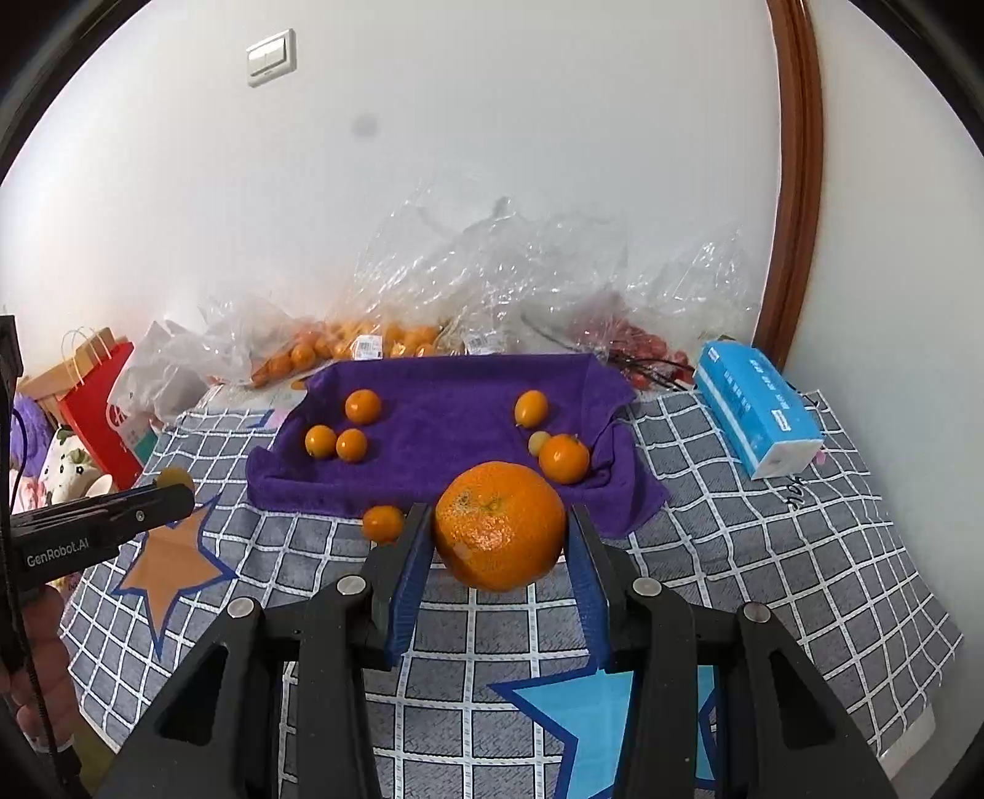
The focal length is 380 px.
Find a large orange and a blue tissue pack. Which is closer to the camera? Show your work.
Large orange: at (499, 525), depth ≈ 10.2 cm
Blue tissue pack: at (759, 417), depth ≈ 29.4 cm
Depths: 10.2 < 29.4
Closer: large orange
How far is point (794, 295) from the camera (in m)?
0.460
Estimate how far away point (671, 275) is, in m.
0.480
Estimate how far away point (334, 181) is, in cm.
43.9
